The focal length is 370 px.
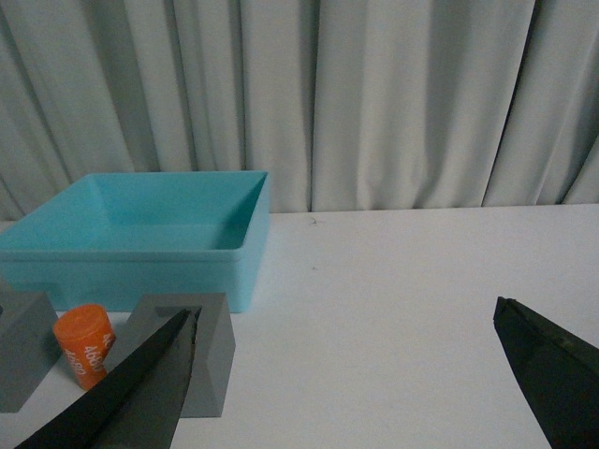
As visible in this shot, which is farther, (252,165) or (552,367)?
(252,165)

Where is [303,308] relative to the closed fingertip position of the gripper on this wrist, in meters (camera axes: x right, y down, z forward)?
(-0.003, 0.081, 0.387)

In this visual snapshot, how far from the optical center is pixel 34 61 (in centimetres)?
54.4

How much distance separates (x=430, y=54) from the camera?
0.563m

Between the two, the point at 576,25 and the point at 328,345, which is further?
the point at 576,25

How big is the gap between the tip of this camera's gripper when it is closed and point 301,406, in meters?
0.308

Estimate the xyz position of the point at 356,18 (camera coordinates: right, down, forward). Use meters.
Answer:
(0.077, -0.290, 0.509)

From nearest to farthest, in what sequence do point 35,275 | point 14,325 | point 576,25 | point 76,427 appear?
1. point 76,427
2. point 14,325
3. point 35,275
4. point 576,25

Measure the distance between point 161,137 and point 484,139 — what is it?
0.535 m

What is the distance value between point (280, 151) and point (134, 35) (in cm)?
27.2

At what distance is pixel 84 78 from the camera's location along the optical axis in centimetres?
56.5

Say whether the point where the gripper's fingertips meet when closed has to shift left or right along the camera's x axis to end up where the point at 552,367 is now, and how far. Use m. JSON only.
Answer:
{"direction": "right", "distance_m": 0.047}

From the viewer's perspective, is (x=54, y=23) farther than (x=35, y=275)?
Yes

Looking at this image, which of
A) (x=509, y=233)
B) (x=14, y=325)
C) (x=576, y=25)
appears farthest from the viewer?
(x=509, y=233)

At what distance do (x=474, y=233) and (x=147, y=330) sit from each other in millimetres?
529

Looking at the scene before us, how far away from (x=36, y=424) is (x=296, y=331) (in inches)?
10.85

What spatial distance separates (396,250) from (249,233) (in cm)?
25.8

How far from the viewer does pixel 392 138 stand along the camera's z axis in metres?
0.634

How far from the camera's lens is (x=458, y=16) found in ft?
1.726

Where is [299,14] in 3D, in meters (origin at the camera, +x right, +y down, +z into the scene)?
(-0.002, -0.306, 0.528)

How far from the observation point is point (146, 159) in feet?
2.151

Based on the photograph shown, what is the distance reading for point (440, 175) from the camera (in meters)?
0.664

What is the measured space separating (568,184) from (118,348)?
78.0 centimetres

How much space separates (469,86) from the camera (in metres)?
0.570

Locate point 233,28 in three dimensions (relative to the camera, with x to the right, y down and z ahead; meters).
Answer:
(-0.096, -0.291, 0.536)

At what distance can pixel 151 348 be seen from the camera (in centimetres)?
8.1

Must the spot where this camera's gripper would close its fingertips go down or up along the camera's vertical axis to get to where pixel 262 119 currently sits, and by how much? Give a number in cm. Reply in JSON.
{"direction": "up", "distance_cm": 20.0}
